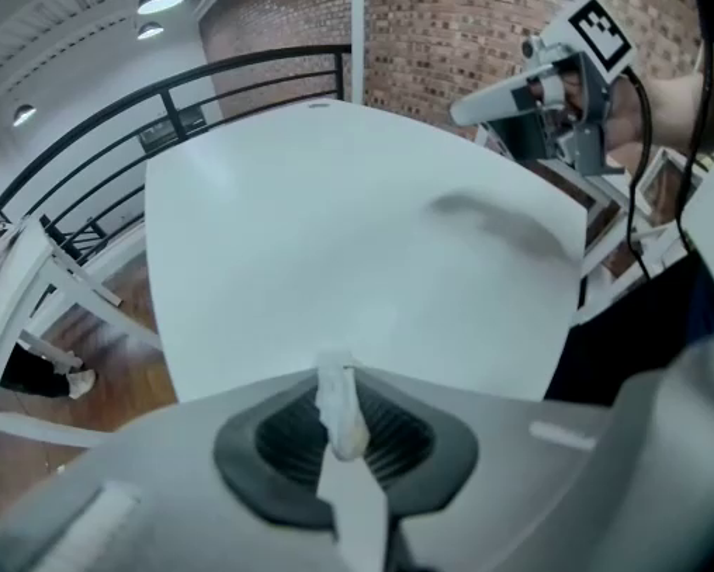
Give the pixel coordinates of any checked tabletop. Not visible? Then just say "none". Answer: none
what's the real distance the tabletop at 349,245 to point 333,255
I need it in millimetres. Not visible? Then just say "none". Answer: ~20 mm
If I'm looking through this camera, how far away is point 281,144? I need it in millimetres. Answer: ~334 mm
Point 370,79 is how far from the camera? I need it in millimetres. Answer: ~1308 mm
